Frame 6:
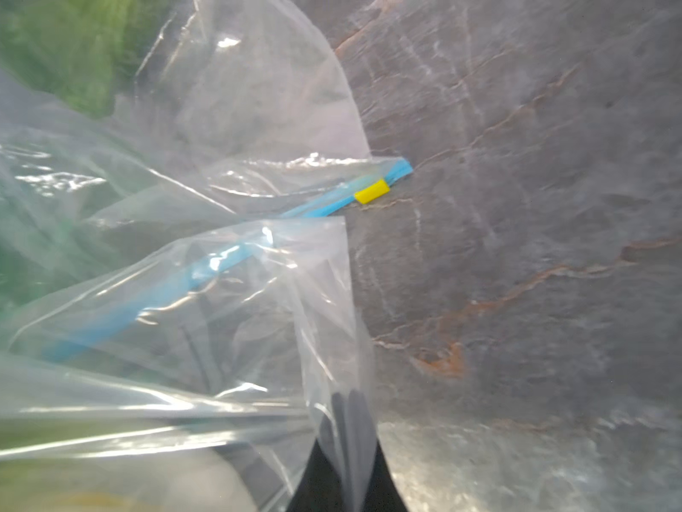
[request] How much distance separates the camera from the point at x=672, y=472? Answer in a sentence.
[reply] The depth of the point at x=672, y=472 is 87 mm.
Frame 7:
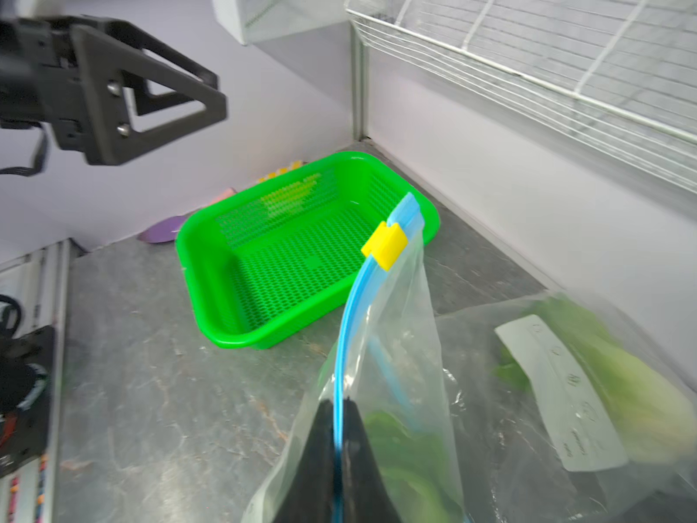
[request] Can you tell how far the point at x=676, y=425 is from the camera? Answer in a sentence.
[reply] The point at x=676, y=425 is at a depth of 288 mm.
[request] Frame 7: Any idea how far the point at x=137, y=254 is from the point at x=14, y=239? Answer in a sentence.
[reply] From the point at x=137, y=254 to the point at x=14, y=239 it is 225 mm.
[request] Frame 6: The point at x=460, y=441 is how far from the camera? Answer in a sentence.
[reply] Measured from the camera, the point at x=460, y=441 is 111 mm away.
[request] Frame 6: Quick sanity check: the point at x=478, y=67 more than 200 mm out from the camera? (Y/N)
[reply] N
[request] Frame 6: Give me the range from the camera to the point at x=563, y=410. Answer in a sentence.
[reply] In camera coordinates, the point at x=563, y=410 has a depth of 98 mm.
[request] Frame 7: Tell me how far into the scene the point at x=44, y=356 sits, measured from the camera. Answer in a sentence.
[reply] The z-distance from the camera to the point at x=44, y=356 is 429 mm.
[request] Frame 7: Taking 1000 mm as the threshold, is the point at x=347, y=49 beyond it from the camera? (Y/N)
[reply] N
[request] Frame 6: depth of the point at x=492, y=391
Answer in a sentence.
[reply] The estimated depth of the point at x=492, y=391 from the camera is 107 mm.
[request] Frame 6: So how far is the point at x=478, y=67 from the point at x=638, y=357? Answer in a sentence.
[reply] The Euclidean distance from the point at x=478, y=67 to the point at x=638, y=357 measures 109 mm.
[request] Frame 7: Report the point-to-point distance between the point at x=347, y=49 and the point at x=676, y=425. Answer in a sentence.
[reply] In the real scene, the point at x=347, y=49 and the point at x=676, y=425 are separated by 765 mm, point to point.
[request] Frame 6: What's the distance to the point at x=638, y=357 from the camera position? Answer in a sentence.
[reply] The point at x=638, y=357 lies at roughly 91 mm from the camera.
